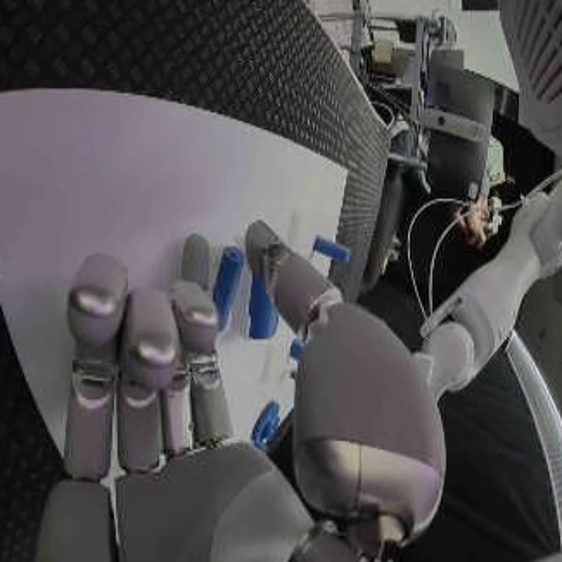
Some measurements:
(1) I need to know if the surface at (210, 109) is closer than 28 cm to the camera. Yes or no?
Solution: Yes
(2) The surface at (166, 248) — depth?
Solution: 11.6 cm
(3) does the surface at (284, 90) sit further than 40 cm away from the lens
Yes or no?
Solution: No
